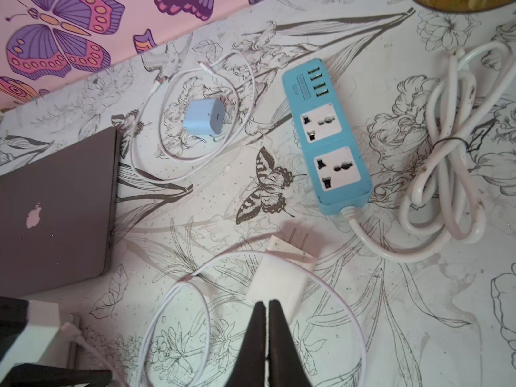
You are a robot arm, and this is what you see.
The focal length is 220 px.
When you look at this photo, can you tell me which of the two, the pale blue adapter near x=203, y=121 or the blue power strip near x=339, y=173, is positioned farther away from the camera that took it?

The pale blue adapter is further.

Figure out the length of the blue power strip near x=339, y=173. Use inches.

close to 6.3in

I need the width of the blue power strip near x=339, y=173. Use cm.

About 4.9cm across.

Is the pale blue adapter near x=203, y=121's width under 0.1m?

Yes

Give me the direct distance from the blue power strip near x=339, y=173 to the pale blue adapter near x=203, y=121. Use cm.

Just about 17.6cm.

